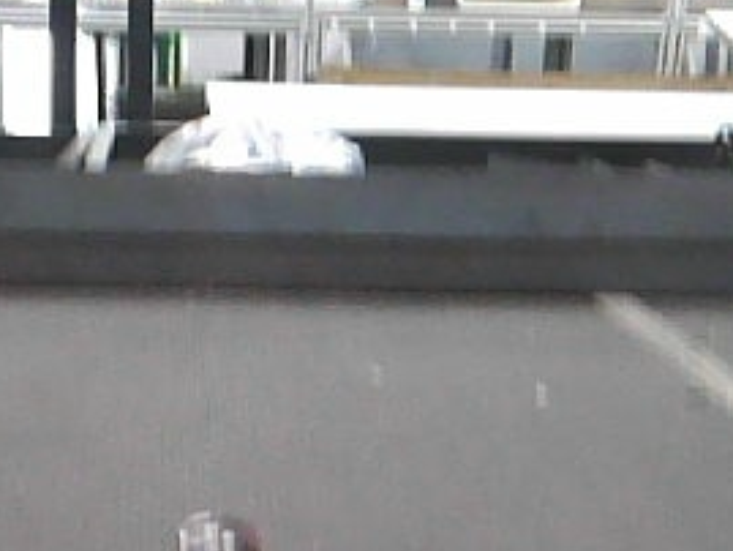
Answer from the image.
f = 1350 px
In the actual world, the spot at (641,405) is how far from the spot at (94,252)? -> 0.387 meters
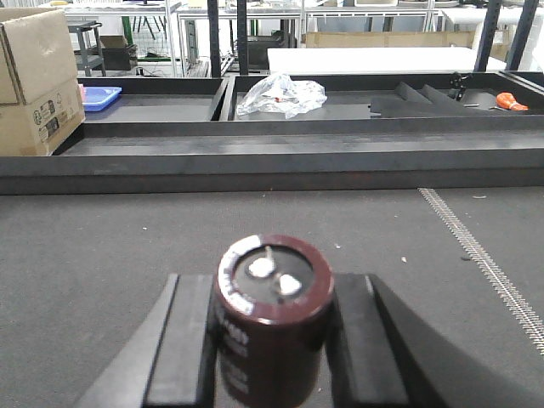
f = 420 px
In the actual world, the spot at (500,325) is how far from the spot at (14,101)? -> 0.807 meters
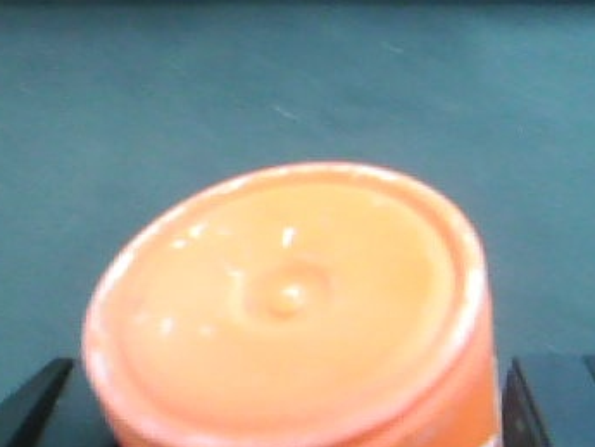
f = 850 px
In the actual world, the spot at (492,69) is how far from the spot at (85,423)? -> 0.627 meters
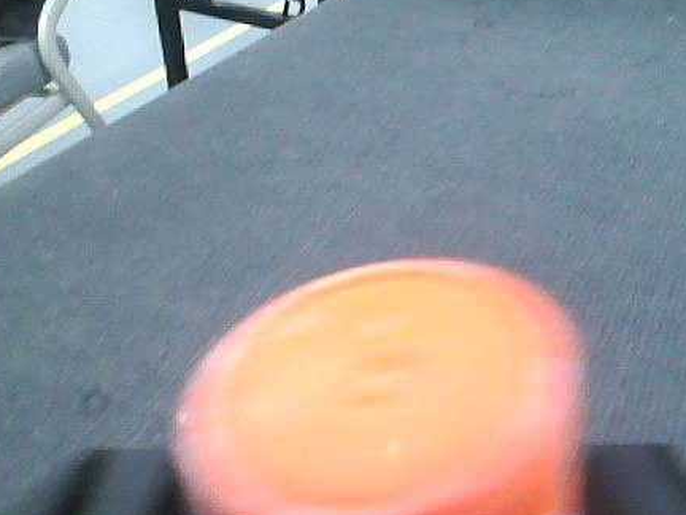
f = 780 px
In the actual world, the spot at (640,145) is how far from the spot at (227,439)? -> 0.235 meters
